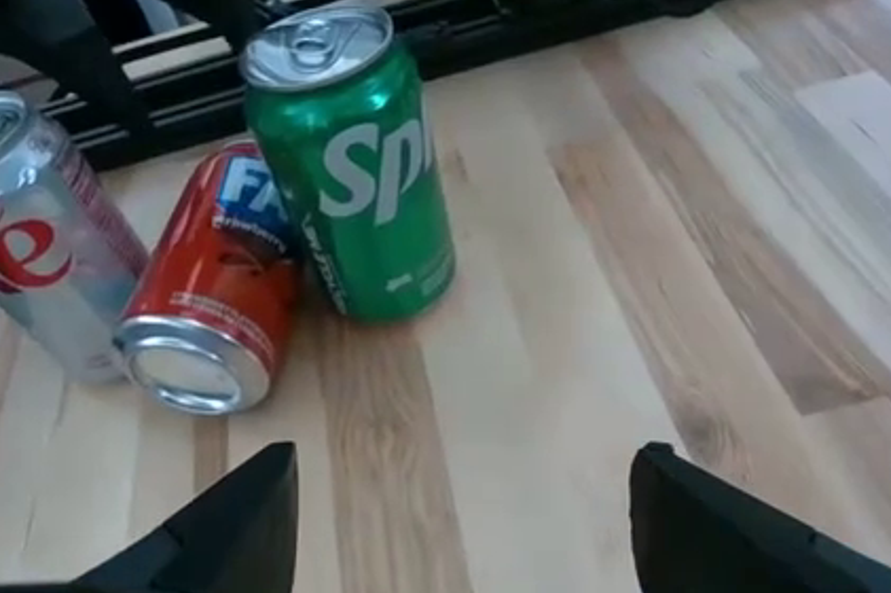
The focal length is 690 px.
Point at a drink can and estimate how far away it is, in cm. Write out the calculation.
Pixel: (202, 335)
Edge pixels: (155, 248), (291, 312)
Size in the image = √((291 - 155)² + (312 - 248)²) = 150 px
Physical size ≈ 6.1 cm
Distance = focal length × physical size / size in the image = 690 × 6.1 / 150 = 28.1 cm
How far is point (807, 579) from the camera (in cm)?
6.5
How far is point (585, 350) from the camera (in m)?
0.29
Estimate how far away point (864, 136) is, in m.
0.33
